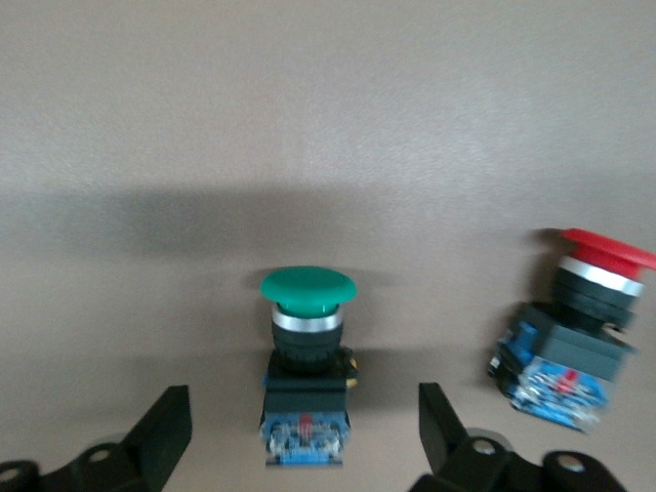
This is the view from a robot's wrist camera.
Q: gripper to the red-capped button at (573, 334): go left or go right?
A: right
